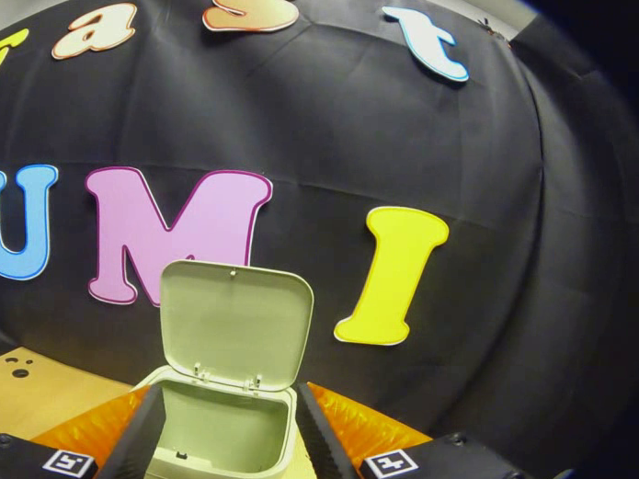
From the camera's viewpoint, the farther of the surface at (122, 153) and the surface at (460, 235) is the surface at (460, 235).
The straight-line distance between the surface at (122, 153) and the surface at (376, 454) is 56.5 centimeters.
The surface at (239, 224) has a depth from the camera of 46.4 centimeters.
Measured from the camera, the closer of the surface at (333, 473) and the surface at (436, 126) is the surface at (333, 473).
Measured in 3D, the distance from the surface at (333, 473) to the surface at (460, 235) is 52.2 centimeters.
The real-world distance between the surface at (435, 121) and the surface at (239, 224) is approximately 42.5 centimeters.
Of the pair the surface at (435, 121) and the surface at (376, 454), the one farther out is the surface at (435, 121).
